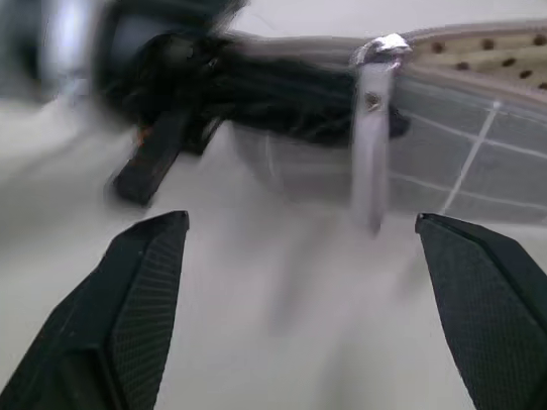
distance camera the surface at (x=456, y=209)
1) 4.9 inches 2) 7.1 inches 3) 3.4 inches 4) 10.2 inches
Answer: 2
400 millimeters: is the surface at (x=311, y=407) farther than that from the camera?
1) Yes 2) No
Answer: 2
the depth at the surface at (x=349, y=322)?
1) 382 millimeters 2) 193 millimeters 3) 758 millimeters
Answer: 2
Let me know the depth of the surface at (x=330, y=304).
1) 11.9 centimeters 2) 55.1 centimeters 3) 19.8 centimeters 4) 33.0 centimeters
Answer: 3
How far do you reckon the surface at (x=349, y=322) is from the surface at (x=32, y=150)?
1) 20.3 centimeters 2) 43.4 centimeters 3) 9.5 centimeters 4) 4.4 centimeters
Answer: 1
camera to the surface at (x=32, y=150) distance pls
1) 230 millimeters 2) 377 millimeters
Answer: 1
